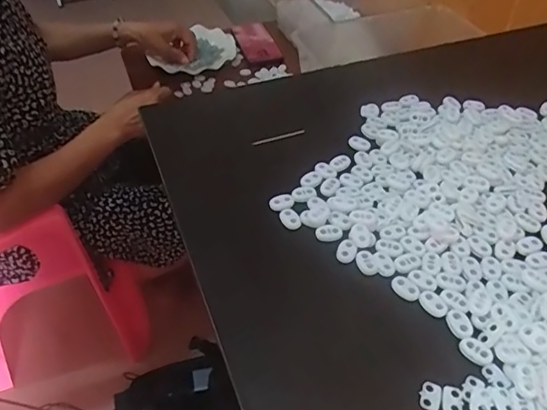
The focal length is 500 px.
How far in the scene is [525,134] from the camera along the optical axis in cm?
52.2

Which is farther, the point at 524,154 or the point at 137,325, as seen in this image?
the point at 137,325

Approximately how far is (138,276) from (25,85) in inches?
16.93

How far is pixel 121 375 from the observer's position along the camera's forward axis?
107.5 centimetres

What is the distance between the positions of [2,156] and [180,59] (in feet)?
1.559

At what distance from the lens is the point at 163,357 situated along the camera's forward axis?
1173mm

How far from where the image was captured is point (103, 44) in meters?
1.036

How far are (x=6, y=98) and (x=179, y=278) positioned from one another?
56.4cm

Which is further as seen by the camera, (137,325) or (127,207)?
(137,325)

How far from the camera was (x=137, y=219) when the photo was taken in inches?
36.48

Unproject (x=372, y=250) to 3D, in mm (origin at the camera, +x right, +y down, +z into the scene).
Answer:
(81, 37, 413)

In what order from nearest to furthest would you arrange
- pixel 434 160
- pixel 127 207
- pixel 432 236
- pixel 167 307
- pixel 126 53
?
pixel 432 236 → pixel 434 160 → pixel 127 207 → pixel 126 53 → pixel 167 307

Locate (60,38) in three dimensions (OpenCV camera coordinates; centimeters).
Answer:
(-43.3, -33.8, 99.2)

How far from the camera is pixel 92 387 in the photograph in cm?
108.7

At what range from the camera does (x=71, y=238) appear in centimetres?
86.0

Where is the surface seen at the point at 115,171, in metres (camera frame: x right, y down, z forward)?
(-0.333, -0.071, 1.035)

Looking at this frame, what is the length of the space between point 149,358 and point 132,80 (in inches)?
25.15

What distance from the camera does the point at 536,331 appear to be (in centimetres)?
35.4

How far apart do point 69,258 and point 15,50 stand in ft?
1.203

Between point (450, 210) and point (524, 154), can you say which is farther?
point (524, 154)

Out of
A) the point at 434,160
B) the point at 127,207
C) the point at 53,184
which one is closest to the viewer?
the point at 434,160

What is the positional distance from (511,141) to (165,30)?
78.5 cm

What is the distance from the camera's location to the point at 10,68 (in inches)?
29.67
